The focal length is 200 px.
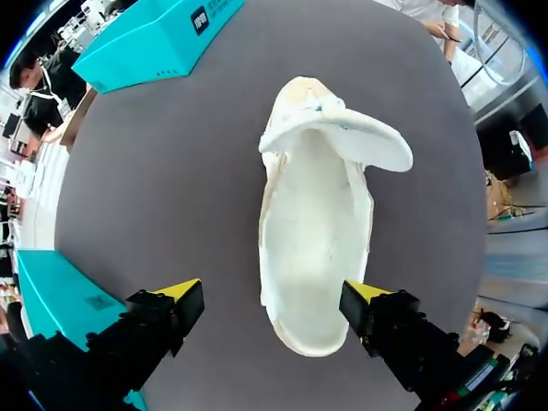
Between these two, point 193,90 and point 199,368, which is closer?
point 199,368

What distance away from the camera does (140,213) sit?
0.780 ft

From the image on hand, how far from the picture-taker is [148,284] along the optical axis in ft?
0.728

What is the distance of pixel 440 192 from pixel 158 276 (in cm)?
44.6

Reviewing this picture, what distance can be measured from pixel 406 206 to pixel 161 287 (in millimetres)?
360

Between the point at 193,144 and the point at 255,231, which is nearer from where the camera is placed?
the point at 255,231

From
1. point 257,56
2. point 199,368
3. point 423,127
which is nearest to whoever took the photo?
point 199,368

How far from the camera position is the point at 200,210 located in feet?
0.773

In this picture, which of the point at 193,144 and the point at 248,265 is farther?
the point at 193,144

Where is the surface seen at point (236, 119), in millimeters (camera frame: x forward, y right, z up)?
(253, -53, 122)

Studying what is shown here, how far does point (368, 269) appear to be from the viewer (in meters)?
0.218

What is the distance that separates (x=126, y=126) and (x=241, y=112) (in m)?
0.227

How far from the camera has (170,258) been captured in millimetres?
227

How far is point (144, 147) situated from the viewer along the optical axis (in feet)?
0.831

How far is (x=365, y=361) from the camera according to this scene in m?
0.195

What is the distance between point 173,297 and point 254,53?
0.377 metres

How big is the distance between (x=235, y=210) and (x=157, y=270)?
141 millimetres

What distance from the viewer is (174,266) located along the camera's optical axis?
226mm

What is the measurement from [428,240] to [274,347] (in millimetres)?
267

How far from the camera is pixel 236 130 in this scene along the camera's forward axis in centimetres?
25.0

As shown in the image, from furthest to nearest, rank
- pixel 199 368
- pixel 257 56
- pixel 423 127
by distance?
pixel 257 56 > pixel 423 127 > pixel 199 368

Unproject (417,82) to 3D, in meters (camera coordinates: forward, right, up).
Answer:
(0.262, 0.301, 0.260)

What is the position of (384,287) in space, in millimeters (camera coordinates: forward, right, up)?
(213, 148, -109)
